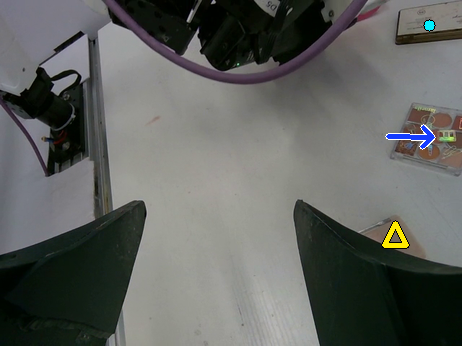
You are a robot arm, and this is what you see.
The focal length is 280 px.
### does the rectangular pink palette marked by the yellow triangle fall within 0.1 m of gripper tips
No.

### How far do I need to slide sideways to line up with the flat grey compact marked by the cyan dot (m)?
0.252 m right.

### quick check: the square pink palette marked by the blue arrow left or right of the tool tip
Right.

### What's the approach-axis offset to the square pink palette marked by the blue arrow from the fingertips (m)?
~0.144 m.

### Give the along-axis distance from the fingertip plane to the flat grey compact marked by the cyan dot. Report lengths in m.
~0.288 m.

